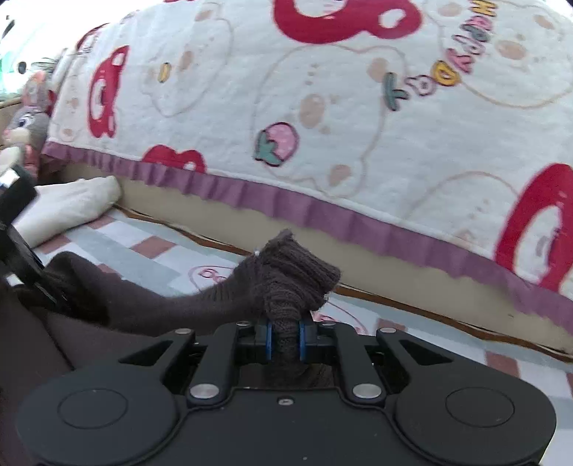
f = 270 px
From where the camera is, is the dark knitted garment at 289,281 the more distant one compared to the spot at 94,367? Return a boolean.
True
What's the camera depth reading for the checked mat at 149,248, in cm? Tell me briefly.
Depth: 46.9 cm.
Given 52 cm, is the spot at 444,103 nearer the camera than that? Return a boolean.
True
